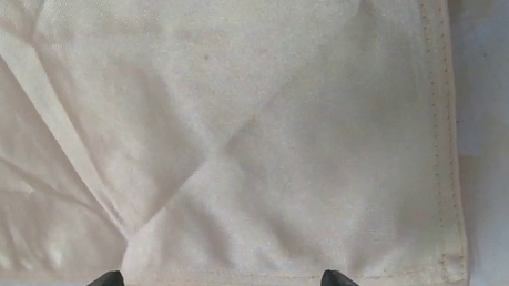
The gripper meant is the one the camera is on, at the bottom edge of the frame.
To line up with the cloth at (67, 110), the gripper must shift left.
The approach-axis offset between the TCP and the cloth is 0.098m.
